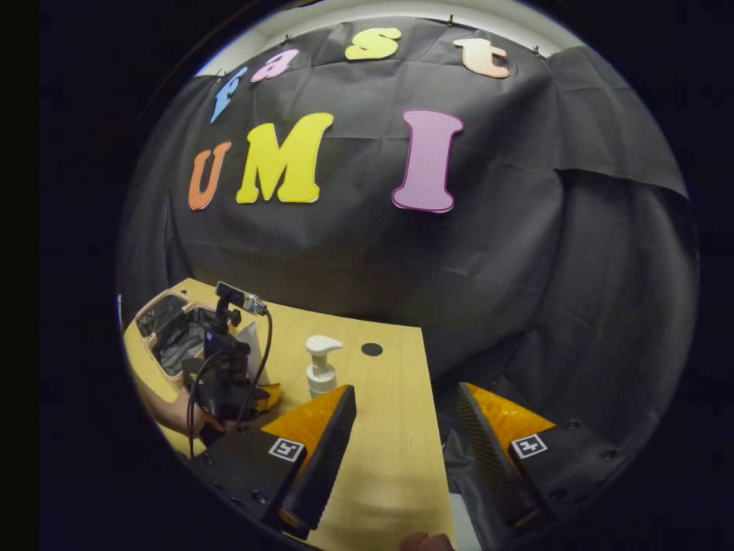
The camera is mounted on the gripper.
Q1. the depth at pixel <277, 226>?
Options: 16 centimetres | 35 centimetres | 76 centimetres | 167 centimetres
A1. 76 centimetres

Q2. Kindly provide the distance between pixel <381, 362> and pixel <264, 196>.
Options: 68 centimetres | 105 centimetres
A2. 68 centimetres

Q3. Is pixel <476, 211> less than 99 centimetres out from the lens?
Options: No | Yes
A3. Yes

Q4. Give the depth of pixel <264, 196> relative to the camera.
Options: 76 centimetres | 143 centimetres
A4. 76 centimetres

